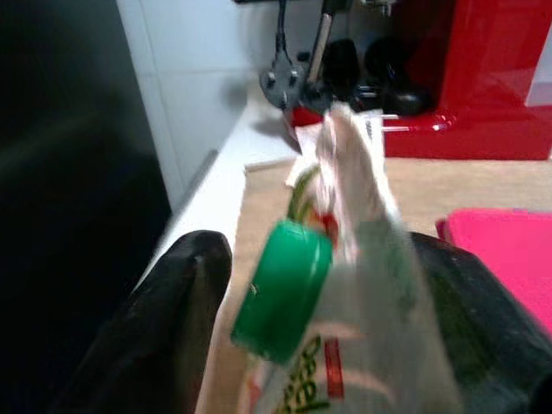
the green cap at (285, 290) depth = 9.5 cm
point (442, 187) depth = 28.0 cm
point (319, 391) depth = 8.9 cm
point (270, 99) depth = 34.9 cm
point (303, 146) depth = 33.4 cm
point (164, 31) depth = 45.2 cm
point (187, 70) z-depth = 47.7 cm
